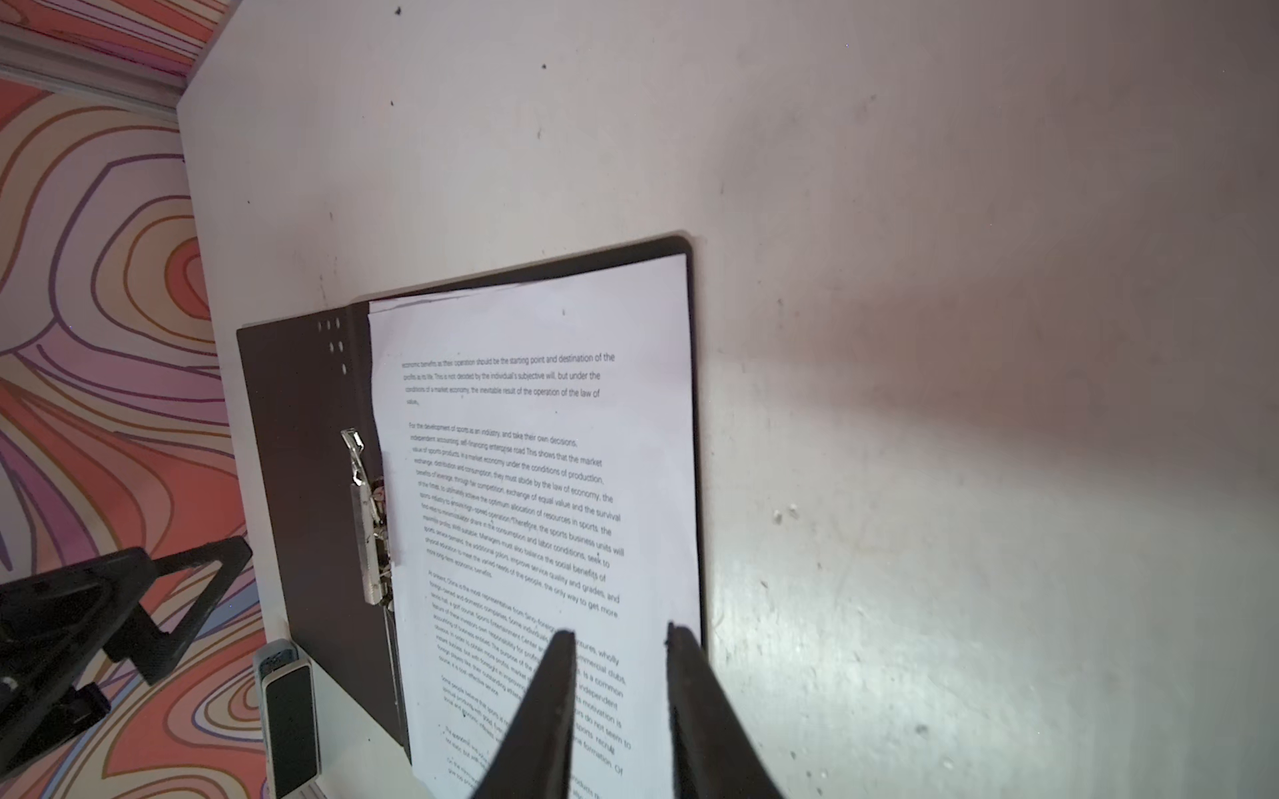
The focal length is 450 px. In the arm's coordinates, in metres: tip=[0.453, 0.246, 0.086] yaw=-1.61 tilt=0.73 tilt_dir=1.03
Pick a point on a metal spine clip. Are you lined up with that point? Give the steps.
Metal spine clip: pixel (366, 489)
Going straight down, the gripper lands at: (741, 534)
Offset right in the picture: about -0.240 m
Offset up in the picture: about -0.030 m (as if seen from straight overhead; perspective puts the point's pixel above the landing spot)
Picture right, in the arm's axes = (cos(yaw), sin(yaw)) = (cos(-1.61), sin(-1.61)) = (-0.039, -0.999)
Picture up, in the arm's axes = (-sin(yaw), cos(yaw)) = (0.999, -0.039)
Move = offset right * picture right + offset up * picture up = -0.240 * (-0.039, -0.999) + (-0.030) * (0.999, -0.039) = (-0.021, 0.241) m
New position = tip + move = (0.453, 0.246) + (-0.021, 0.241) = (0.432, 0.487) m
Length of the move = sqrt((-0.021)^2 + 0.241^2) = 0.242 m
Lined up (within 0.02 m)? 0.242 >= 0.02, so no
